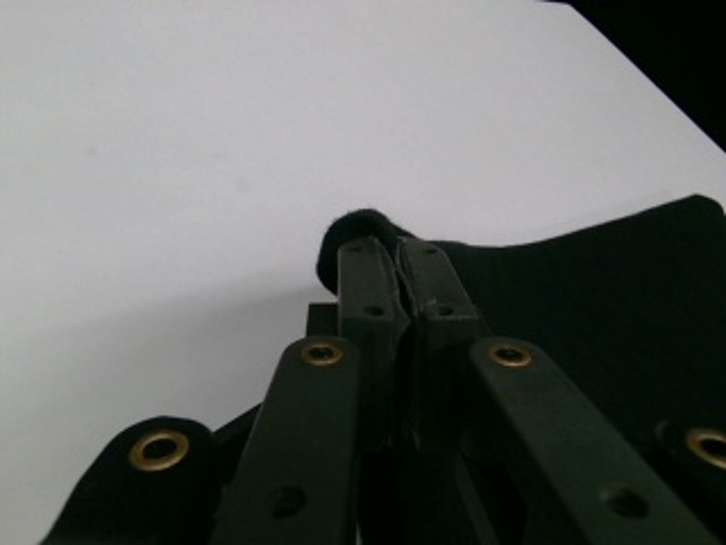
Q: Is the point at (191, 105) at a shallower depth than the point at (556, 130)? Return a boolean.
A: True
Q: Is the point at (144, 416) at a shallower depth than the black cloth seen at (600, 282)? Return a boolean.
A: True
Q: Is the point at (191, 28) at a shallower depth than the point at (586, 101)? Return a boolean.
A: True
